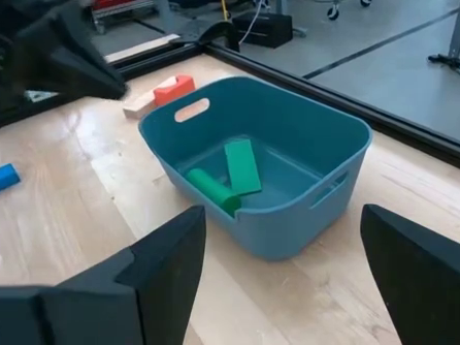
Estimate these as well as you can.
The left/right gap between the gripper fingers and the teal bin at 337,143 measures 72 millimetres to the right.
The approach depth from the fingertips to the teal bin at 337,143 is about 205 millimetres.
